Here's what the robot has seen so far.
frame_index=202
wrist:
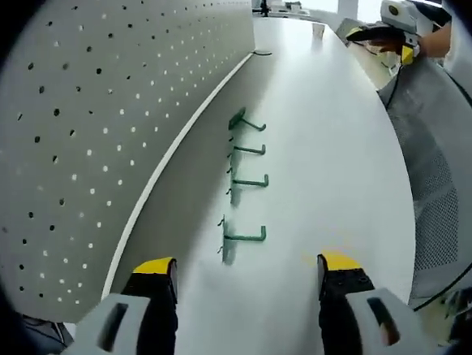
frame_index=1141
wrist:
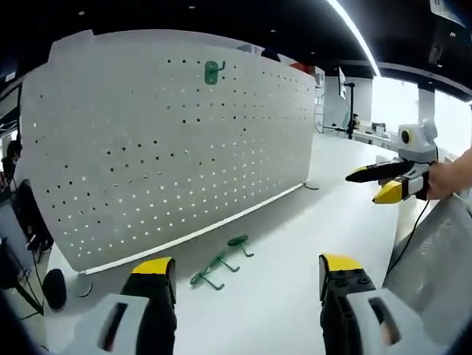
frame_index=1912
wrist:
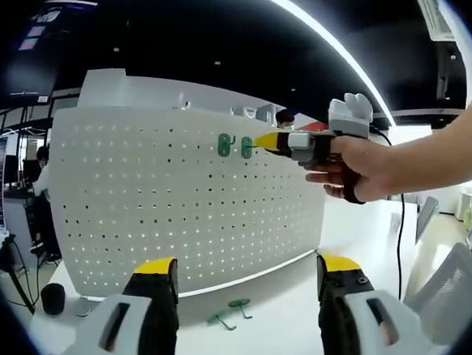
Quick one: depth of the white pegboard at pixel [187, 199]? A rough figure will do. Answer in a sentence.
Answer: I'd say 295 millimeters.
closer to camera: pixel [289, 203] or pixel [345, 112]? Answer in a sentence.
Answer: It looks like pixel [345, 112] is nearer.
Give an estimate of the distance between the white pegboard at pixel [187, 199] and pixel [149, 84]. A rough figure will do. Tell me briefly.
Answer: Roughly 2863 millimeters.
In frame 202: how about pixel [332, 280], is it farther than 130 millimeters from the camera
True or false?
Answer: False
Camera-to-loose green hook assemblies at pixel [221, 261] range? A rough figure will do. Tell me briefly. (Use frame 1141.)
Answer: Depth: 276 millimeters.
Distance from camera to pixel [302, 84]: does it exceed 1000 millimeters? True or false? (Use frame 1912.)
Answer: True
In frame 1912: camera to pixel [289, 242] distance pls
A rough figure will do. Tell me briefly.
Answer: Roughly 437 millimeters from the viewpoint.
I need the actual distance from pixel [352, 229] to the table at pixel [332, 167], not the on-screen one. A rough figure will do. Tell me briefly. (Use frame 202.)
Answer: About 79 millimeters.
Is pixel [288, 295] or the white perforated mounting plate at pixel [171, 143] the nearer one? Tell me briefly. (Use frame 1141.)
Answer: pixel [288, 295]
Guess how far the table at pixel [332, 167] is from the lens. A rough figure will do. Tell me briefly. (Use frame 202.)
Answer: Looks like 186 millimeters.
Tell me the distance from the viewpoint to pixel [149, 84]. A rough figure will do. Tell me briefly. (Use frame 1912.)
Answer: Depth: 2277 millimeters.
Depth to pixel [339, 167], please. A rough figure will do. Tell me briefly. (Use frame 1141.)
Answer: Maybe 728 millimeters.
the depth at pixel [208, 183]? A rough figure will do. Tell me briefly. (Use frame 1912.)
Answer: 314 millimeters or so.
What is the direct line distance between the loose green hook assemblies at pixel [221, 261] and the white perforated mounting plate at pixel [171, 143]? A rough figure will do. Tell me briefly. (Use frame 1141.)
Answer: Close to 217 millimeters.
